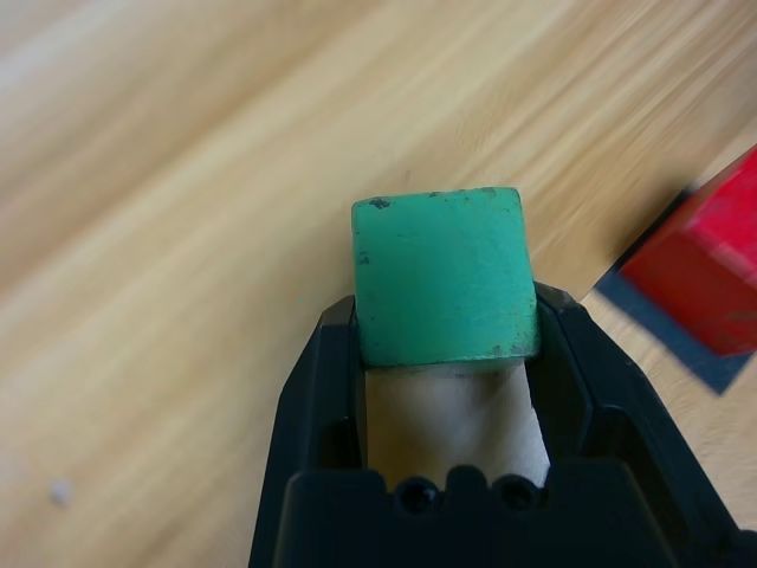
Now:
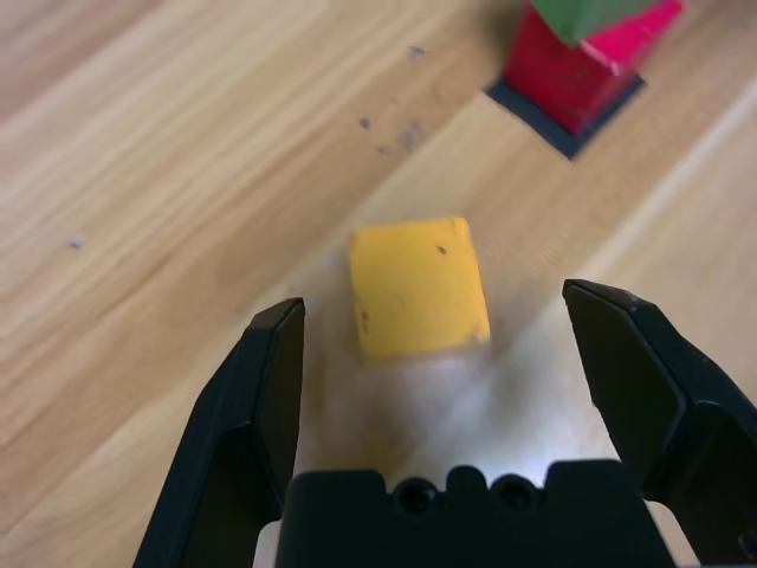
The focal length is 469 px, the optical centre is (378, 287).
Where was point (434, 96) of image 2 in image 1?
hidden
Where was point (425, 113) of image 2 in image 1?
hidden
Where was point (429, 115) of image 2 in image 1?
hidden
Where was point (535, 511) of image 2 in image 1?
on the gripper
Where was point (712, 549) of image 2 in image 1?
on the gripper
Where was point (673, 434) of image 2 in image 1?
on the gripper
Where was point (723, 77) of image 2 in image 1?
out of view
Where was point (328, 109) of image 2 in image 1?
hidden
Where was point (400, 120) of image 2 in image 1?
hidden
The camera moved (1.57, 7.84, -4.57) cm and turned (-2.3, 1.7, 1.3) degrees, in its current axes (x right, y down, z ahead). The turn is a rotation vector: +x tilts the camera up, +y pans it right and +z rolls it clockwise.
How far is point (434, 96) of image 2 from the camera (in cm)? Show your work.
Match in image 1: hidden, so can't triangulate
Depth: about 20.0 cm
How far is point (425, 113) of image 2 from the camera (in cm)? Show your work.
Match in image 1: hidden, so can't triangulate
Depth: about 19.7 cm
